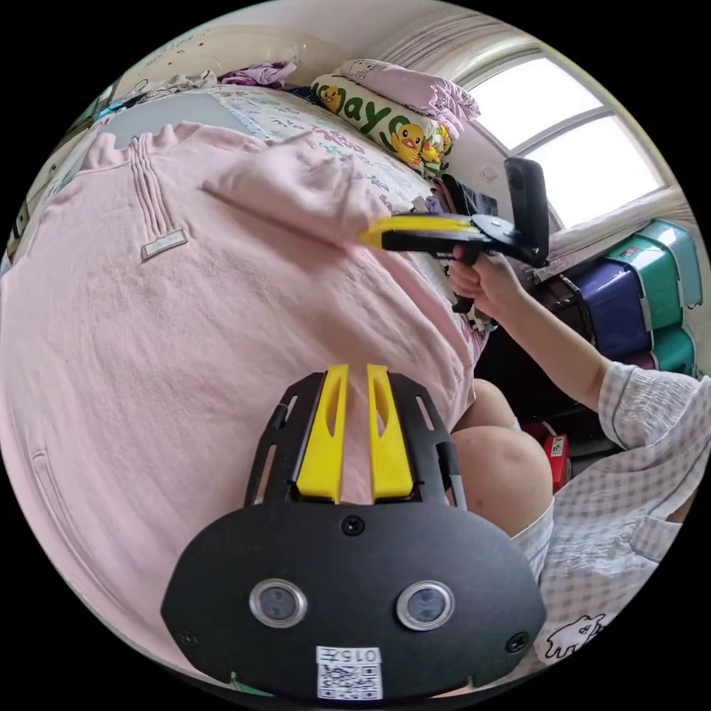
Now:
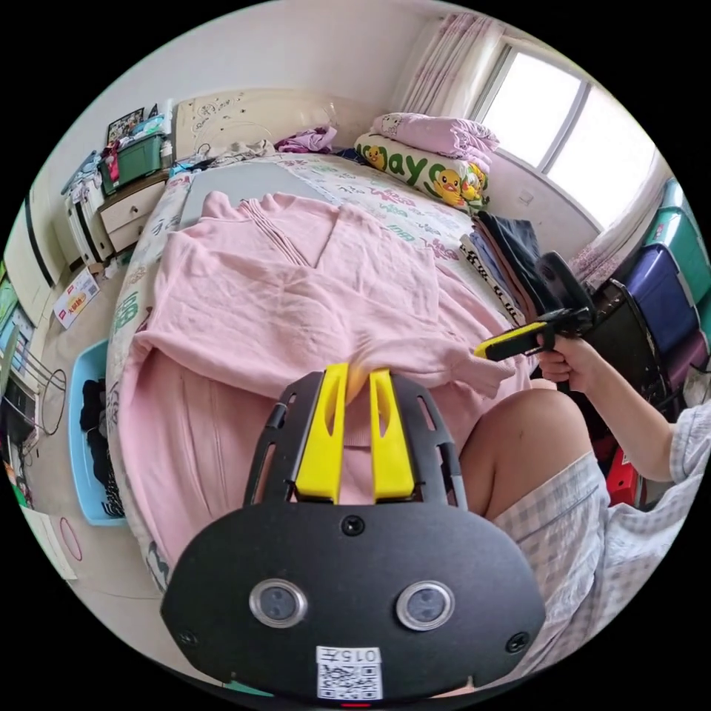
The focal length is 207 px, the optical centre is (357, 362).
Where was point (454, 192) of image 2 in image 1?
[412, 149]
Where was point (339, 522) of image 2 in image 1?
on the gripper
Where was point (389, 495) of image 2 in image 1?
on the gripper
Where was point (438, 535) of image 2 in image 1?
on the gripper
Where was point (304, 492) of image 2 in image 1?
on the gripper
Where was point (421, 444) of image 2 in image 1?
on the gripper
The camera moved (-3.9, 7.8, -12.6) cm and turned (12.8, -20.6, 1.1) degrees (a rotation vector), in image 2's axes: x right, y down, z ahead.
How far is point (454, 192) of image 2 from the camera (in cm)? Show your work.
Same point in image 1: (412, 149)
Lens distortion: too large to triangulate
Depth by eye: about 89.0 cm
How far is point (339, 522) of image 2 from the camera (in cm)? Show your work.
Same point in image 1: it moves with the camera, so can't triangulate
Depth by eye: about 4.6 cm
